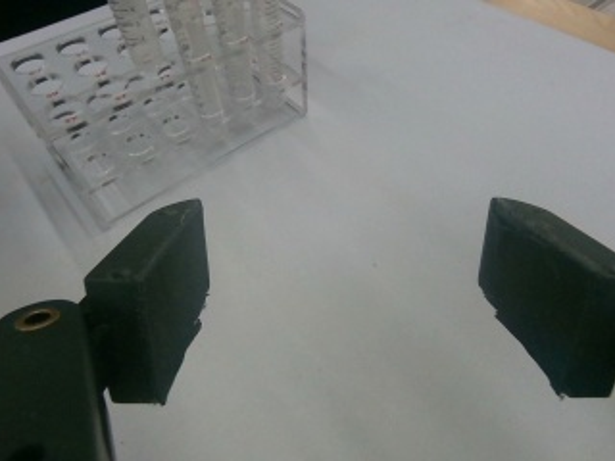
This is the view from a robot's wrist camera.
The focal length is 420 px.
For point column 385, row 218 versus point column 539, row 85, closer to the camera is point column 385, row 218.
For point column 539, row 435 versus point column 123, row 79, closer to the camera is point column 539, row 435.
Along the camera's viewing axis, point column 273, row 315 is 21 cm out.
Point column 502, row 346 has a depth from the camera of 19 cm.
